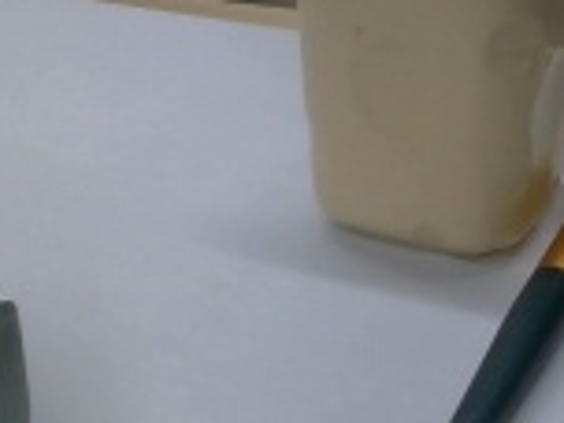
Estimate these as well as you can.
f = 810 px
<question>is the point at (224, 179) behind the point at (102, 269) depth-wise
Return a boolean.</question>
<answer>True</answer>
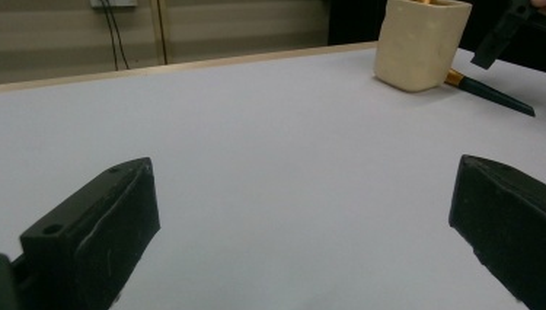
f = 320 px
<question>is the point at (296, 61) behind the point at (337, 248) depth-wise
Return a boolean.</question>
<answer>True</answer>
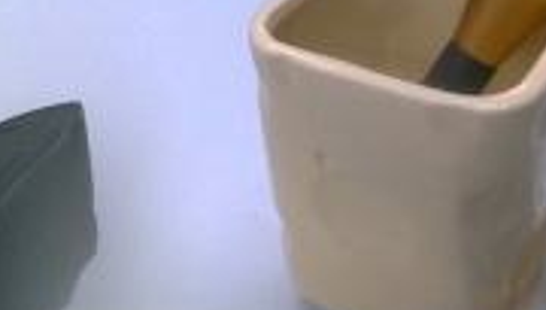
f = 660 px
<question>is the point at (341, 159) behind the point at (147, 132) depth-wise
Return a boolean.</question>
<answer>False</answer>
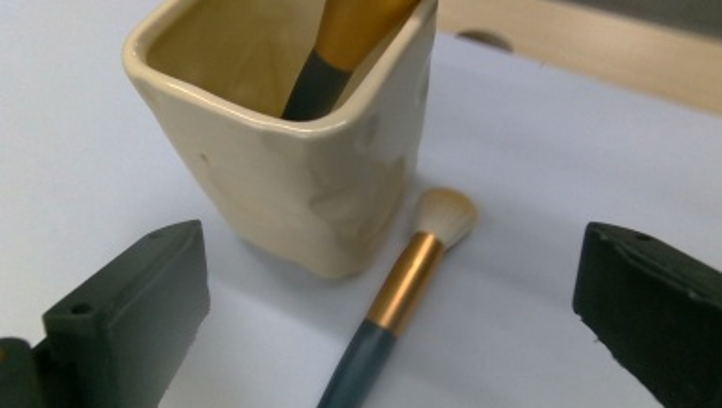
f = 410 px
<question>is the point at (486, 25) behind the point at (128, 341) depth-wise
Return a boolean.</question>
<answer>True</answer>
